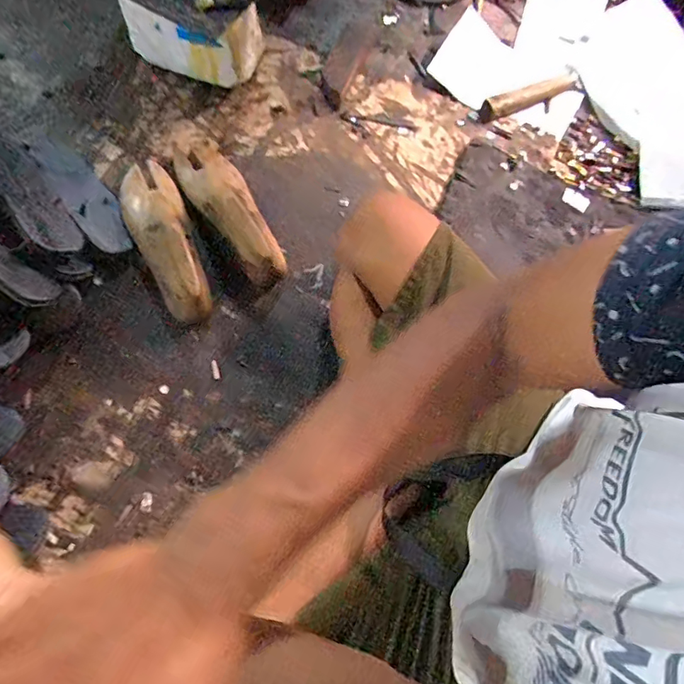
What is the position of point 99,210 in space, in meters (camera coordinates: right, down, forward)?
(-0.337, -0.183, 0.671)

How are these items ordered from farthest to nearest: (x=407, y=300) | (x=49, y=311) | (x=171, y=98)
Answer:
(x=171, y=98)
(x=49, y=311)
(x=407, y=300)

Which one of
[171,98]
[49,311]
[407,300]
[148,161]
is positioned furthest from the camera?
[171,98]

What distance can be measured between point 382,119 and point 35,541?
756 mm

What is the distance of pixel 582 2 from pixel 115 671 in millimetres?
1045

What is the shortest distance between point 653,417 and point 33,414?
0.662 m

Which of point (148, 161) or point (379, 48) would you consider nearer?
point (148, 161)

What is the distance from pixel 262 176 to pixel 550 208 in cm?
43.2

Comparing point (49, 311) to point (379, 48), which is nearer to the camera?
point (49, 311)

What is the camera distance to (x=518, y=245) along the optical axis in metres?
0.692

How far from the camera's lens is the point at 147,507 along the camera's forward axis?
0.618 meters

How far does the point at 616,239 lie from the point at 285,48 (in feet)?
1.943

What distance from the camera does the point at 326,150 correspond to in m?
0.736

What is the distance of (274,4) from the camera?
2.351 feet

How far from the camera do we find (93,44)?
2.465ft

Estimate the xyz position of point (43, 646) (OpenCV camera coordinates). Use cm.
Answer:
(-13.0, 13.3, 21.1)

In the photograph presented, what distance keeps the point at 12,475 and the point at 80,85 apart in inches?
22.83

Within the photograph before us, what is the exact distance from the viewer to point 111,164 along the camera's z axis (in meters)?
0.710

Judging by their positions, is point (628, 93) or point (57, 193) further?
point (628, 93)

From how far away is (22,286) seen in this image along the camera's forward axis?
58.6cm

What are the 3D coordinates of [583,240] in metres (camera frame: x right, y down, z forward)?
(0.349, -0.146, 0.697)

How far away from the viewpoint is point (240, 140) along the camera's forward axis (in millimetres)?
743

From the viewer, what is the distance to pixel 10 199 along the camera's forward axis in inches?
23.67
